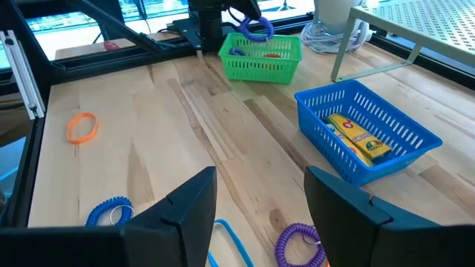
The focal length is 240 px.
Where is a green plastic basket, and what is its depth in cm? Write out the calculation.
Position in the image: (256, 67)
Edges: (219, 55), (300, 60)
Apparent size = sqrt((300 - 219)^2 + (60 - 55)^2) = 81 px
Physical size ≈ 14.8 cm
Depth = focal length * physical size / apparent size = 240 * 14.8 / 81 = 43.9 cm
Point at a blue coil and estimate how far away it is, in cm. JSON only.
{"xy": [116, 201], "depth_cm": 27.5}
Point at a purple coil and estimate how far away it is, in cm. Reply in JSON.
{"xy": [300, 228], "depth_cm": 25.0}
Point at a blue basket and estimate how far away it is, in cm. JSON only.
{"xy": [345, 97], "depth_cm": 38.1}
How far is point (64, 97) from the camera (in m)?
0.442
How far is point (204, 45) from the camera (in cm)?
55.9
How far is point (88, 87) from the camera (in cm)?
46.8
